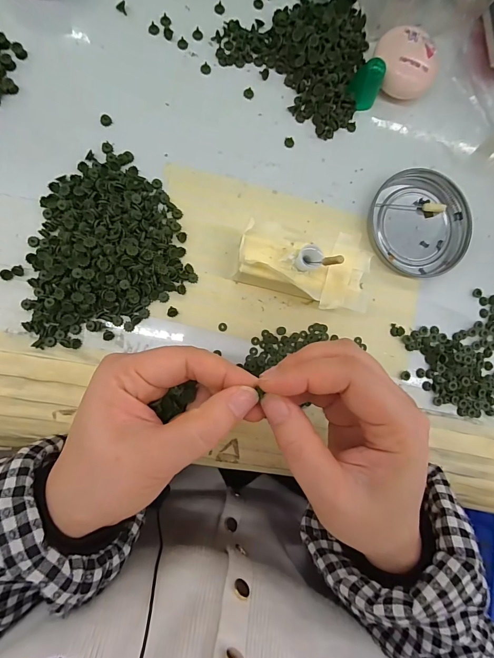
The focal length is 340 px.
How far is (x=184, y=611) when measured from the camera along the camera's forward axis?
18.9cm

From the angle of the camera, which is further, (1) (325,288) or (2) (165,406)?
(1) (325,288)

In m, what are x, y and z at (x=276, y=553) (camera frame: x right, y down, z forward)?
(0.024, 0.182, 0.278)

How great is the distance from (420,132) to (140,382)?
0.28m

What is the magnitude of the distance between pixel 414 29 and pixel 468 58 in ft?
0.17

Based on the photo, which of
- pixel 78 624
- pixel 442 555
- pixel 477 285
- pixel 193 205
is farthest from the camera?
pixel 477 285

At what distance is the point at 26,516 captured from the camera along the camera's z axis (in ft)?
0.52

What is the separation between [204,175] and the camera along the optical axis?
0.24m

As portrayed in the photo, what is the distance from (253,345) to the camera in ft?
0.80

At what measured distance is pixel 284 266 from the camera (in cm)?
21.4

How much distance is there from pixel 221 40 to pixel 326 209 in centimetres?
14.1

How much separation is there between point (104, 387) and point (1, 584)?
0.408 feet

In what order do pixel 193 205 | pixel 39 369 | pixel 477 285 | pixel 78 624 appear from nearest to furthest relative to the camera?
pixel 78 624, pixel 39 369, pixel 193 205, pixel 477 285

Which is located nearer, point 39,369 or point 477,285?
point 39,369

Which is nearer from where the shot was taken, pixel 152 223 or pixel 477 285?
pixel 152 223

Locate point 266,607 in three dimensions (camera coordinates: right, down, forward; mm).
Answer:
(12, 164, 201)

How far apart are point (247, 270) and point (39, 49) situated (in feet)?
0.68

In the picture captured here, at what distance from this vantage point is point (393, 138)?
26.6 centimetres

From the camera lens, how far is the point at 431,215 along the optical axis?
264 millimetres

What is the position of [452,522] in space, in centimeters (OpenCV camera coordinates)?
(11.5, 10.8, 19.2)

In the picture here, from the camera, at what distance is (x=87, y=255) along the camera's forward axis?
0.702ft

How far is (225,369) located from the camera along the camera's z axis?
17.3cm

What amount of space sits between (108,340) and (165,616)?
0.524ft
